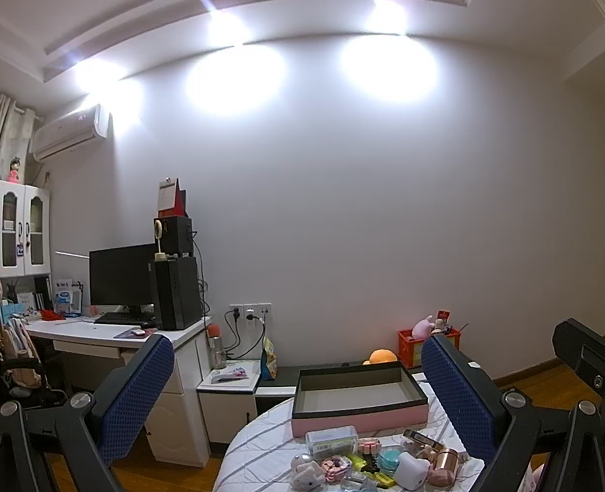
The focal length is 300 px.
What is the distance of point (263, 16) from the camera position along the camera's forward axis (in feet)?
4.82

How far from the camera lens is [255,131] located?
1.69 m

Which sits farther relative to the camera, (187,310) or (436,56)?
(436,56)

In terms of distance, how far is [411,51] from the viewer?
5.488 feet

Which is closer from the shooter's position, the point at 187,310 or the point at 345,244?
the point at 187,310

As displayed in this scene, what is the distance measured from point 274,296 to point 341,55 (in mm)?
1608

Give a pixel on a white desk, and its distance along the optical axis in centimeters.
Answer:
[107, 332], 127.9 centimeters

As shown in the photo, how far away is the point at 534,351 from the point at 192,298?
233.5cm

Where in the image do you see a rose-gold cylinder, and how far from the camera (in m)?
(446, 461), 0.324 m

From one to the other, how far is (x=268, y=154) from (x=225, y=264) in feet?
2.25

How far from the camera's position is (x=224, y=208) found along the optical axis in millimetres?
1687

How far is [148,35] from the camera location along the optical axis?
1.39 metres

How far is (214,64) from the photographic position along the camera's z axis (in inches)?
68.04

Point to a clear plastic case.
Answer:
(332, 438)

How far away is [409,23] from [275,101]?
112.6 centimetres

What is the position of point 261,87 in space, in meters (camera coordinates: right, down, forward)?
(-0.257, -1.009, 1.704)

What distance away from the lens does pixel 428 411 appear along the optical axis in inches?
19.42

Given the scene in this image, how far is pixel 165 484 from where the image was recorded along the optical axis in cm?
97.1

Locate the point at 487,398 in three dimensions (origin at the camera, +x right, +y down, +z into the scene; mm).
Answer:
(54, 44, 66)
